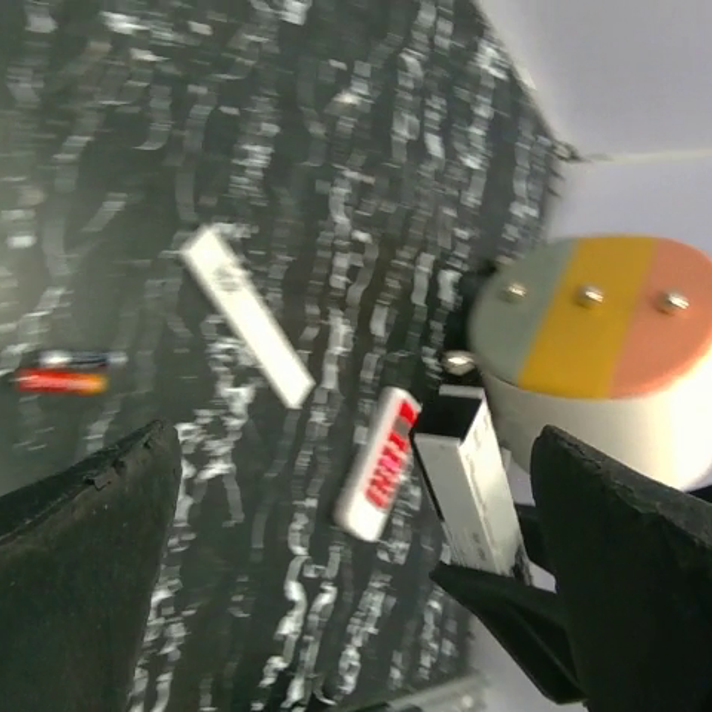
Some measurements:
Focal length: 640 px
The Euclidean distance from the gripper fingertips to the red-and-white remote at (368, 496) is 416 mm.
